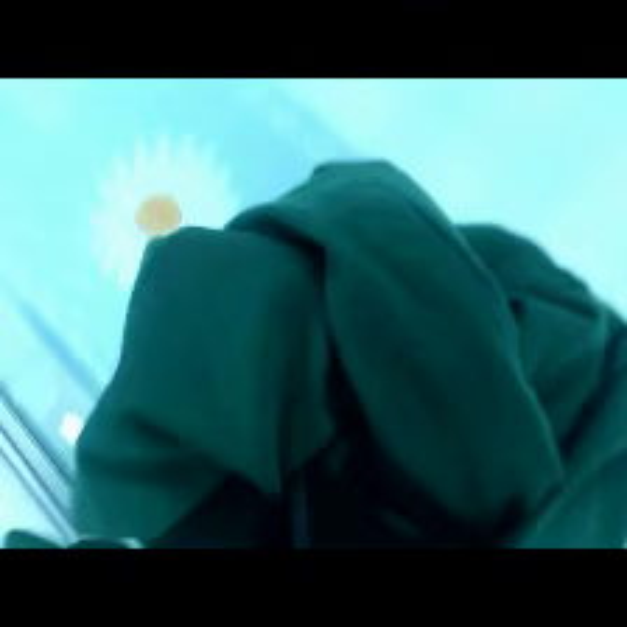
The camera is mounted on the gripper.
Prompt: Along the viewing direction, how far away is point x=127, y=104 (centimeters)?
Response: 50 centimetres

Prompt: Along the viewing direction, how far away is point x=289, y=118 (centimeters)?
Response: 46 centimetres

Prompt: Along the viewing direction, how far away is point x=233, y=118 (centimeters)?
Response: 47 centimetres

